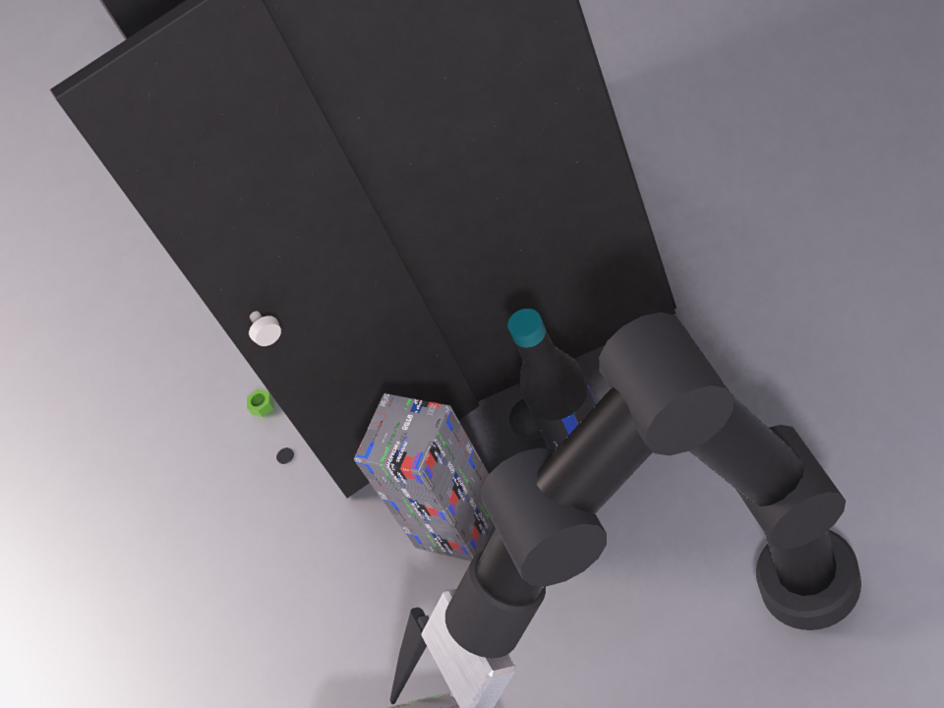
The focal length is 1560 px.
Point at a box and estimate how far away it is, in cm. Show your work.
Pixel: (427, 475)
Edge pixels: (386, 505), (472, 446)
Size in the image = sqrt((472 - 386)^2 + (505 - 446)^2) = 104 px
True size: about 9.8 cm
Distance = focal length * true size / size in the image = 1560 * 9.8 / 104 = 147.0 cm
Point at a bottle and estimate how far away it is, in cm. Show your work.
Pixel: (549, 380)
Edge pixels: (519, 388), (576, 361)
Size in the image = sqrt((576 - 519)^2 + (388 - 361)^2) = 63 px
True size: about 5.7 cm
Distance = focal length * true size / size in the image = 1560 * 5.7 / 63 = 141.1 cm
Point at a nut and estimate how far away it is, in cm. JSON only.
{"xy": [256, 399], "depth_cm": 170.1}
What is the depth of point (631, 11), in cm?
187.8
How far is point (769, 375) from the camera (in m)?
1.54
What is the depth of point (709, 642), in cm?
139.9
